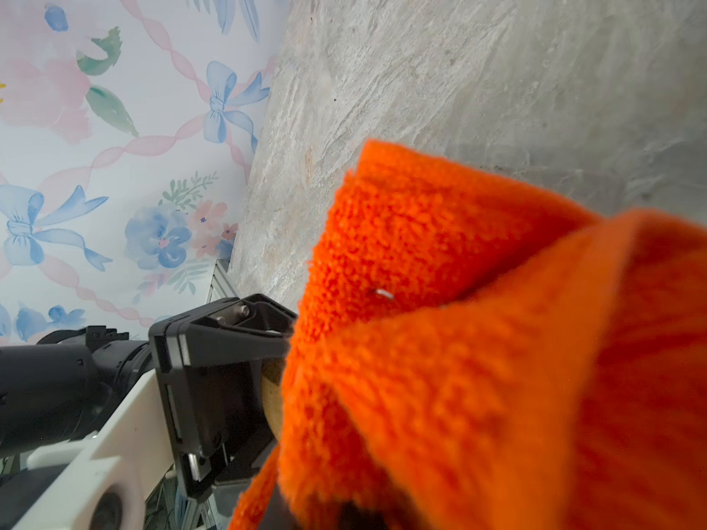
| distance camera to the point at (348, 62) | 43.5cm |
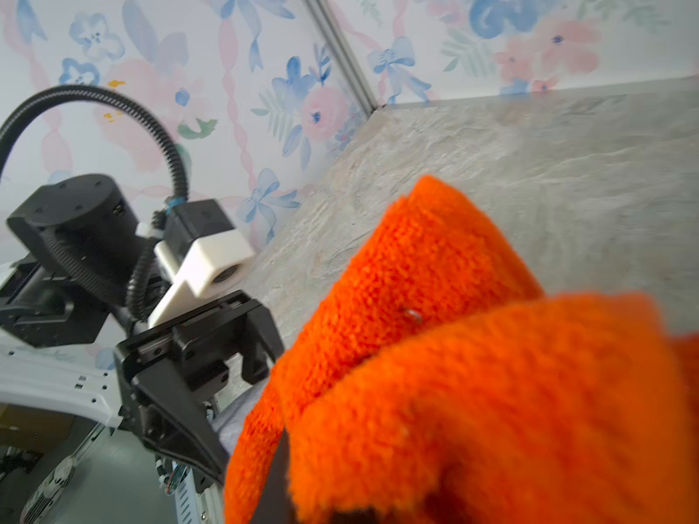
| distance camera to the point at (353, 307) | 6.9cm |
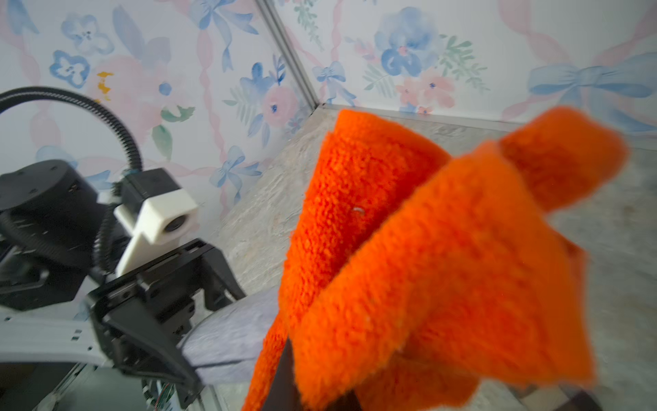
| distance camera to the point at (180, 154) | 66.2cm |
